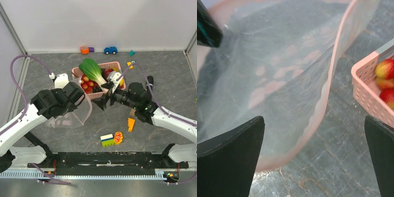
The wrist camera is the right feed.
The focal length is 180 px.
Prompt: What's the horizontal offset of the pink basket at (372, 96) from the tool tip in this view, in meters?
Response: 0.090m right

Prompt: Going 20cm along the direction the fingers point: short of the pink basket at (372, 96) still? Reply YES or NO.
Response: NO

